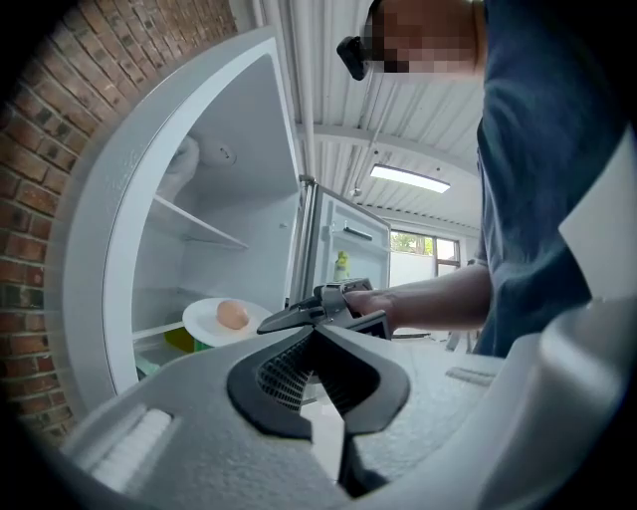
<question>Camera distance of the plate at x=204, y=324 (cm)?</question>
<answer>Around 18.0 centimetres</answer>
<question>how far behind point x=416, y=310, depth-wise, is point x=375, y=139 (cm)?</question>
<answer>Around 138.7 centimetres</answer>
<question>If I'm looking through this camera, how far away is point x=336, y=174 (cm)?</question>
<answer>Around 270.1 centimetres</answer>
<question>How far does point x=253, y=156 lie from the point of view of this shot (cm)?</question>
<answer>Around 33.9 centimetres</answer>
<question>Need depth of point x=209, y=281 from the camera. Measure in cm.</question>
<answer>Around 44.9 centimetres</answer>
